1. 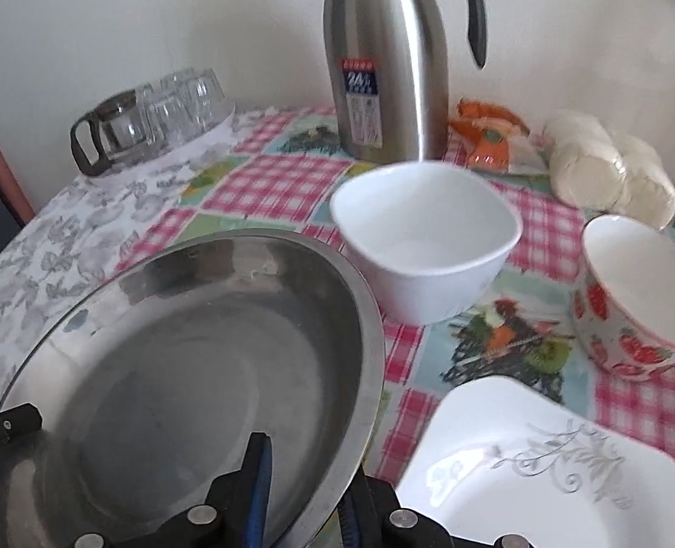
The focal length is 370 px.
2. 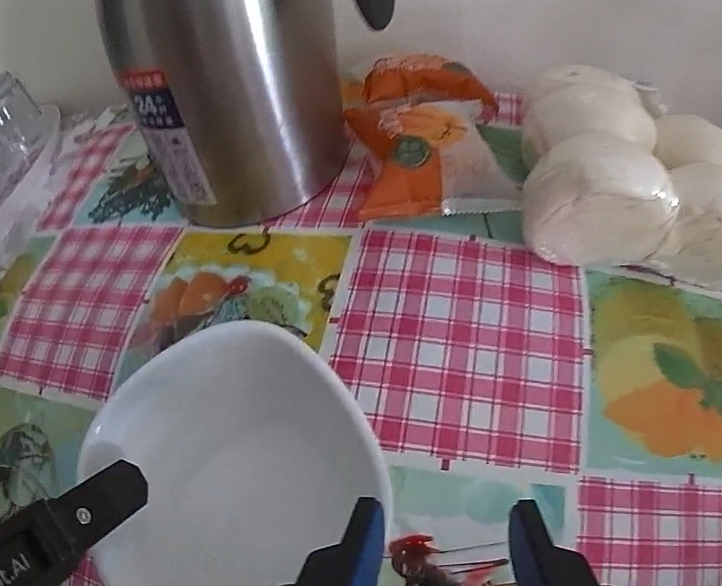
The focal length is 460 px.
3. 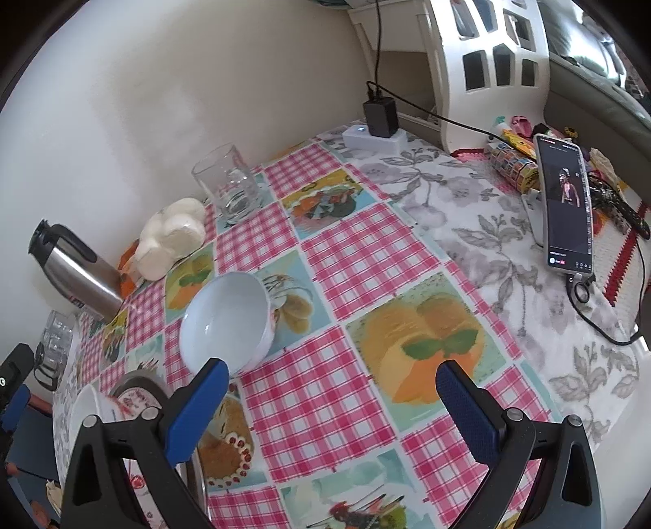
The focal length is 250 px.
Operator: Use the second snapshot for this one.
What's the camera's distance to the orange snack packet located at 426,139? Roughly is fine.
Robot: about 0.24m
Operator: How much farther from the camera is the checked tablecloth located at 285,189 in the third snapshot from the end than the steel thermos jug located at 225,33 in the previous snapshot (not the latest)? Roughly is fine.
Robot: 0.18m
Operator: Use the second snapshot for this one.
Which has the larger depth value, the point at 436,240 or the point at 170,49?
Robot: the point at 436,240
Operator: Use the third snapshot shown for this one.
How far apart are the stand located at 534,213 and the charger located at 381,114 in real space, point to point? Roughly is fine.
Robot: about 0.27m
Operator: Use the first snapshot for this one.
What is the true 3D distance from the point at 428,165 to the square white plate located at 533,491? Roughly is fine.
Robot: about 0.22m
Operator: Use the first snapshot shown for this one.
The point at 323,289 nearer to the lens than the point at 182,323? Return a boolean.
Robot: true
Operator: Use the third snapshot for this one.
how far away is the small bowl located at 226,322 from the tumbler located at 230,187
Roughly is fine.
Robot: about 0.21m
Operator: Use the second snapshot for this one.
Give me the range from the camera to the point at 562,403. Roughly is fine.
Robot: about 0.19m
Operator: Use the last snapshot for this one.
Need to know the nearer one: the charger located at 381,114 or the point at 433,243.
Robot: the point at 433,243
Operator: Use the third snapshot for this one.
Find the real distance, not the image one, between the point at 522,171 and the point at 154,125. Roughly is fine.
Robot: about 0.66m
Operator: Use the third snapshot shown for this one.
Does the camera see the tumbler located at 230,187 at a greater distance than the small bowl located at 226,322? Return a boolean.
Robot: true
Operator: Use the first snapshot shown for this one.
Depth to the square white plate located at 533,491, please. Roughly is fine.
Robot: about 0.15m
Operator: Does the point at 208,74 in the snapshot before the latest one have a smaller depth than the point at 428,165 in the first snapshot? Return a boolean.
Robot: true
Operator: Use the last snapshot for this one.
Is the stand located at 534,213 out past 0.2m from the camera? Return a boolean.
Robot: true
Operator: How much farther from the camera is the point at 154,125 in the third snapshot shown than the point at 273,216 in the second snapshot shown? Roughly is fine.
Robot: 0.06m
